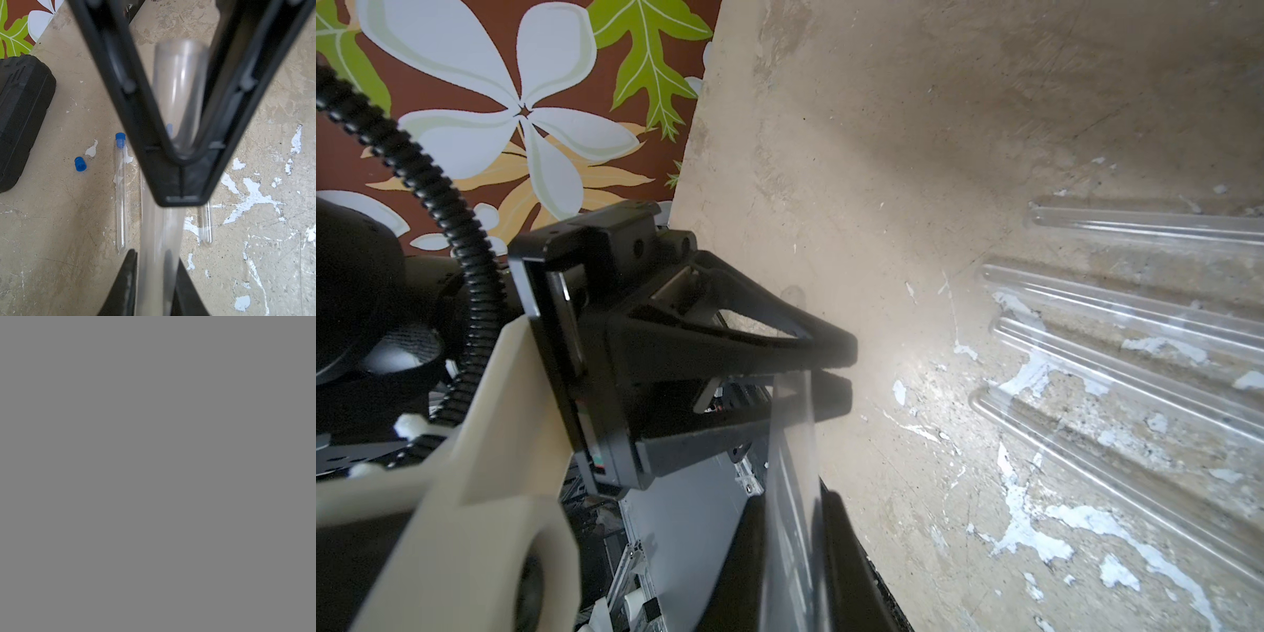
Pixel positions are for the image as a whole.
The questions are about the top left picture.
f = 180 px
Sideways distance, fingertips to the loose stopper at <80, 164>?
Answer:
11.2 cm left
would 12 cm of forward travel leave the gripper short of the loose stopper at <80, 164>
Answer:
Yep
